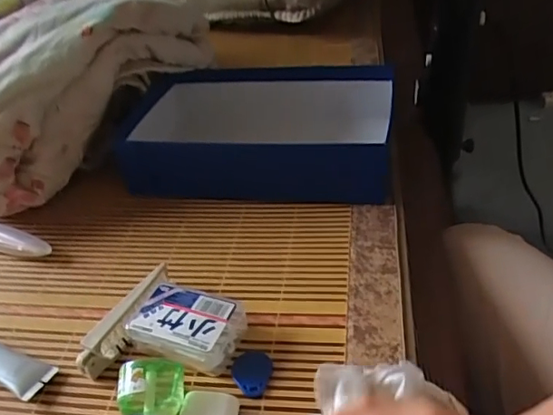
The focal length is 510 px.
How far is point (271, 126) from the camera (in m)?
0.573
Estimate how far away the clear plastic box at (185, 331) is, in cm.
42.3
